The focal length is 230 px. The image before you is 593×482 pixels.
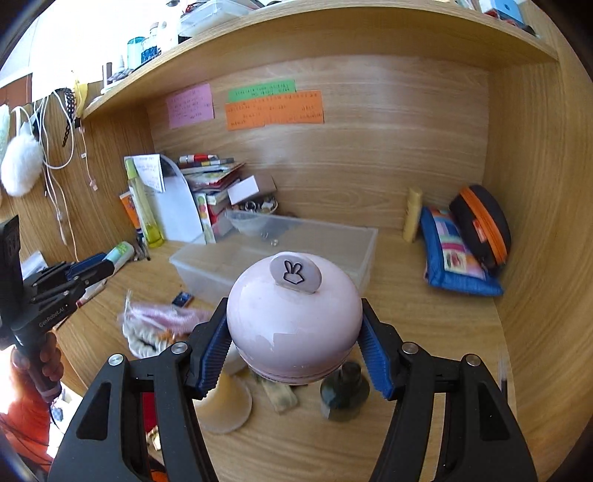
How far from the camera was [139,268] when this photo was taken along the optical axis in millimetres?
412

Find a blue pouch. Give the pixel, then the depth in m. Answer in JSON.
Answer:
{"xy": [456, 255], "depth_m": 0.258}

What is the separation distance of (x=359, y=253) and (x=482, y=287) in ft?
0.64

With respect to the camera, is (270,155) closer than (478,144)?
No

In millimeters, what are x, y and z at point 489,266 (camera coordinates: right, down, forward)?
(272, 28, 231)

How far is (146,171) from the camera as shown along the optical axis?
1.195 ft

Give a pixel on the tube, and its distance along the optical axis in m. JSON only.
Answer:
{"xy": [121, 254], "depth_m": 0.414}

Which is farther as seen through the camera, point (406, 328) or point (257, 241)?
point (257, 241)

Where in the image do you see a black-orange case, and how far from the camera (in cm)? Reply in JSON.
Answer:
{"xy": [481, 226], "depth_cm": 23.3}

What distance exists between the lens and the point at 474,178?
0.32 meters

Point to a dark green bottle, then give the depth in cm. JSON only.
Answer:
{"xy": [344, 393], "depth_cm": 14.2}

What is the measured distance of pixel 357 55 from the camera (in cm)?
27.9

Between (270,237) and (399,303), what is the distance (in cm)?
24.2

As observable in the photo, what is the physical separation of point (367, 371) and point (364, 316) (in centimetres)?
16.4

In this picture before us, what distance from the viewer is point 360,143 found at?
1.231 ft

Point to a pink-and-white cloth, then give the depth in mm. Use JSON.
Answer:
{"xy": [159, 322], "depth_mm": 199}

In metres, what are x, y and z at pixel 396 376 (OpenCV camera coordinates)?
(0.034, 0.043, 0.062)

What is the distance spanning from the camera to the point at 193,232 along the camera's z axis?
459 mm

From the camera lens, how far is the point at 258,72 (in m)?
0.34

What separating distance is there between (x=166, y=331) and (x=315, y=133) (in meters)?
0.40

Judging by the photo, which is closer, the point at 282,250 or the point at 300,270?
the point at 300,270

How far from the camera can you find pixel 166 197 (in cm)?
43.0
